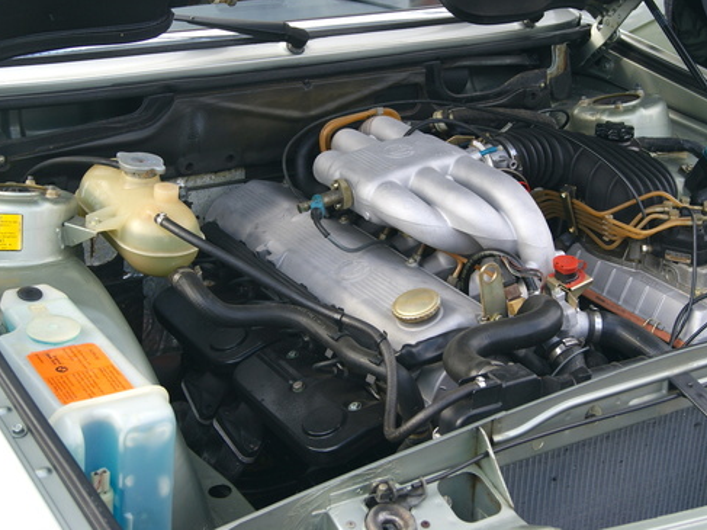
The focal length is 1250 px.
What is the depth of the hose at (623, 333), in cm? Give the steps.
Edges: (589, 317), (670, 349)
Physical span ≈ 11.5 cm
Span in pixels = √((670 - 589)² + (349 - 317)²) = 87 px
Depth = focal length × physical span / span in pixels = 1250 × 11.5 / 87 = 165.2 cm
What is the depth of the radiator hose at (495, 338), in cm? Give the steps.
Edges: (444, 368), (561, 307)
Physical span ≈ 16.9 cm
Span in pixels = √((561 - 444)² + (368 - 307)²) = 132 px
Depth = focal length × physical span / span in pixels = 1250 × 16.9 / 132 = 160.0 cm
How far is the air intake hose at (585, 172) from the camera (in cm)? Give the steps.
Edges: (492, 137), (677, 196)
Physical span ≈ 30.9 cm
Span in pixels = √((677 - 492)² + (196 - 137)²) = 194 px
Depth = focal length × physical span / span in pixels = 1250 × 30.9 / 194 = 199.1 cm
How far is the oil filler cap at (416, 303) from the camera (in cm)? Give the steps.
Edges: (391, 306), (440, 306)
Physical span ≈ 6.4 cm
Span in pixels = 440 - 391 = 49 px
Depth = focal length × physical span / span in pixels = 1250 × 6.4 / 49 = 163.3 cm
